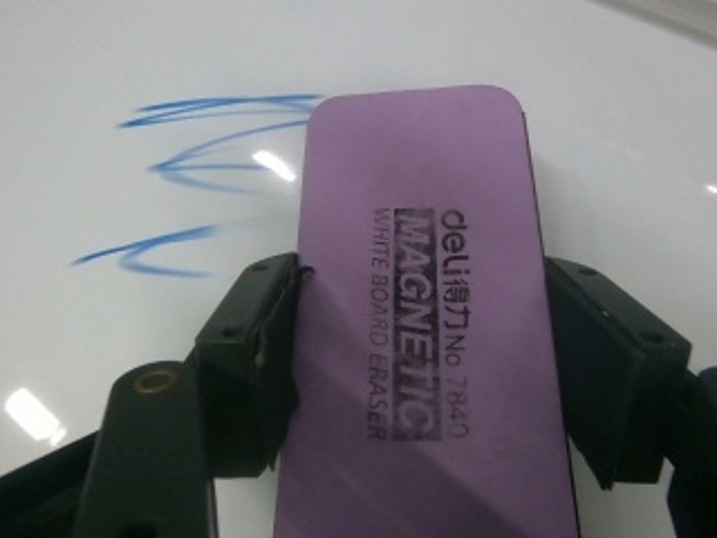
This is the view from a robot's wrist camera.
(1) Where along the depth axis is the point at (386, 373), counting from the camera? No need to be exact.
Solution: 8 cm
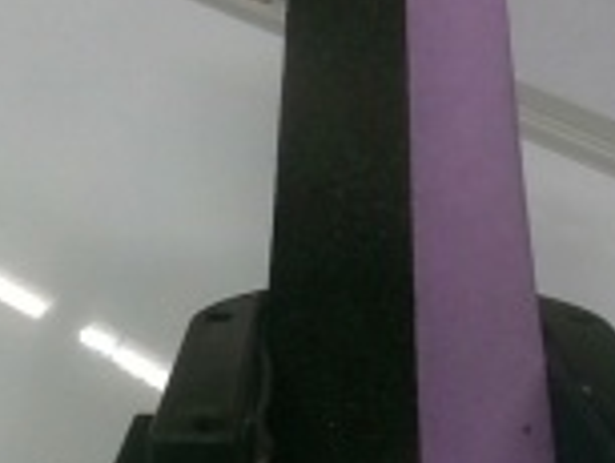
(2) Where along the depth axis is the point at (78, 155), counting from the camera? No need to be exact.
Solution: 22 cm
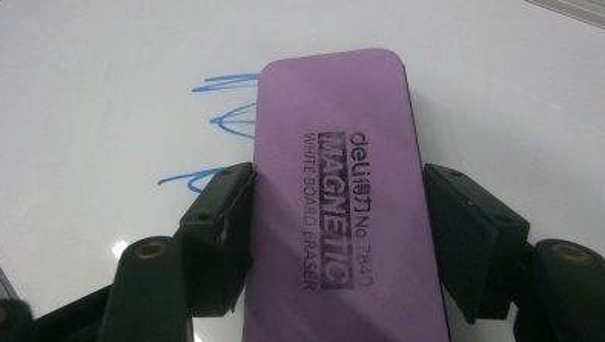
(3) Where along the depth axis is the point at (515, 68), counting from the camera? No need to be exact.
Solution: 14 cm
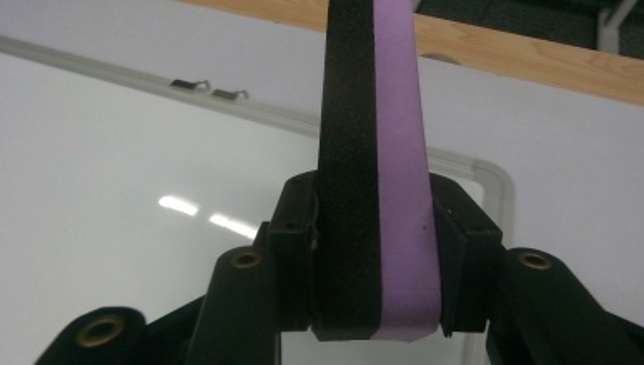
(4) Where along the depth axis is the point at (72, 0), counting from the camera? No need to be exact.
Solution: 36 cm
